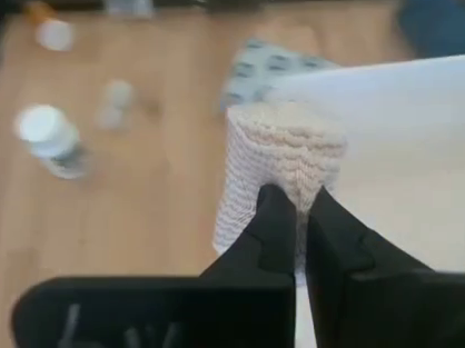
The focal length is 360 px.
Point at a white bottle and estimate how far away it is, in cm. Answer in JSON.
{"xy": [47, 131], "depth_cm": 35.6}
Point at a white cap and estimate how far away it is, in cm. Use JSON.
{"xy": [55, 31], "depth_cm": 49.5}
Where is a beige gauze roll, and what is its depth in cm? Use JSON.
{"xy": [285, 141], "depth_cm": 11.0}
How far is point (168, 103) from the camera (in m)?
0.49
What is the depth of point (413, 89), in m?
0.29
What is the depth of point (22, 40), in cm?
52.5
